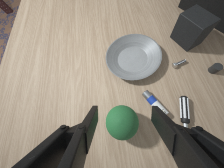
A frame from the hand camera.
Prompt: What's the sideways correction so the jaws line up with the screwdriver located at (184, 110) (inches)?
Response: Right by 5.1 inches.

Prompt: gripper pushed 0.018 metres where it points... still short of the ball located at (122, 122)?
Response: Yes.

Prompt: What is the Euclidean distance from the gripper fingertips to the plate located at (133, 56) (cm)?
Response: 20.6 centimetres.

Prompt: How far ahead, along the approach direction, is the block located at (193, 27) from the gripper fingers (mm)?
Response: 135 millimetres.

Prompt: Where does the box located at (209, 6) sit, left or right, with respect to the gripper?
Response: Right.

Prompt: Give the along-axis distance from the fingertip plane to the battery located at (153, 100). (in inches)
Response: 3.9 inches.

